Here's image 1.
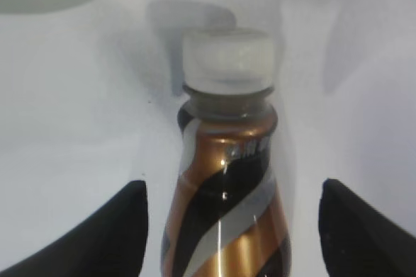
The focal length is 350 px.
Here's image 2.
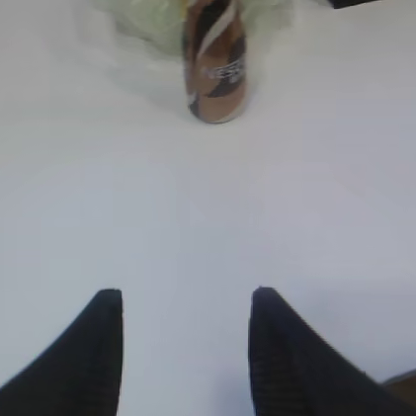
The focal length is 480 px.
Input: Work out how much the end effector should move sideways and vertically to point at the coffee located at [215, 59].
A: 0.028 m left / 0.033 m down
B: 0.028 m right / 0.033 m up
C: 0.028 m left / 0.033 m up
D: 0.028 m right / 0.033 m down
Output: B: 0.028 m right / 0.033 m up
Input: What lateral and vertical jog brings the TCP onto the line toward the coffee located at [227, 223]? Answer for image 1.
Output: 0.002 m left / 0.005 m down.
